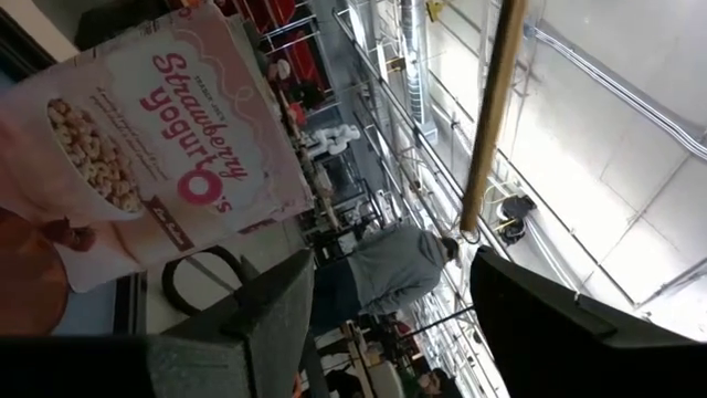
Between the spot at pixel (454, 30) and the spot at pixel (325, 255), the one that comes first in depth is the spot at pixel (454, 30).
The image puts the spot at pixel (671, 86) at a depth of 1.8 metres.
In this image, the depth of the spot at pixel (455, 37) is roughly 3.5 metres.
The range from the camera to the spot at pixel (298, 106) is 4.1 metres.
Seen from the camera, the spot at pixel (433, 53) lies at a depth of 4.1 metres.
